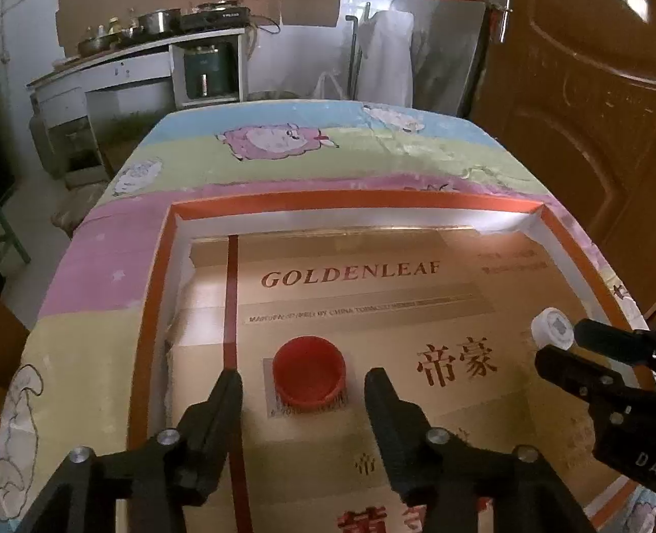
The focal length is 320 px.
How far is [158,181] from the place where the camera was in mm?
256

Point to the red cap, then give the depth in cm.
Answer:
[308, 372], 12.5 cm

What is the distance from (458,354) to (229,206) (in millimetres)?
158

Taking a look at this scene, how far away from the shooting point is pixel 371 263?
0.193 meters

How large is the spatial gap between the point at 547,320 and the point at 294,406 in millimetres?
156

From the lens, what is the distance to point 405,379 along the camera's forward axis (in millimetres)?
138

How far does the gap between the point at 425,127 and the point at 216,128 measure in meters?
0.291

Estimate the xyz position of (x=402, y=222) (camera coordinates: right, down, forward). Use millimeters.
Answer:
(53, -32, 220)

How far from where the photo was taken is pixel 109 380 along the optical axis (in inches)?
4.86

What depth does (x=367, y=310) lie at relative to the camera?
0.544 ft

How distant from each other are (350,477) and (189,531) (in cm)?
7.1

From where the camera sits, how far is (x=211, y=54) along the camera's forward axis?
46.76 inches

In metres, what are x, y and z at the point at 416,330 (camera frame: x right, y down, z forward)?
(0.047, 0.033, 0.158)

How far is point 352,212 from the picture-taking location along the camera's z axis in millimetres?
206

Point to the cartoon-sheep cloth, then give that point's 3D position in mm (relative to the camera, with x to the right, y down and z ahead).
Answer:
(283, 142), at (-47, -138, 325)

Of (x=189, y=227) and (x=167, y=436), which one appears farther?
(x=189, y=227)

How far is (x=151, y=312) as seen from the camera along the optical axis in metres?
0.128

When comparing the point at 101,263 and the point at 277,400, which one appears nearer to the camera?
the point at 277,400

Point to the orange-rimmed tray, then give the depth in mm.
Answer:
(156, 306), 134 mm

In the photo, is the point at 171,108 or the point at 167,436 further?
the point at 171,108
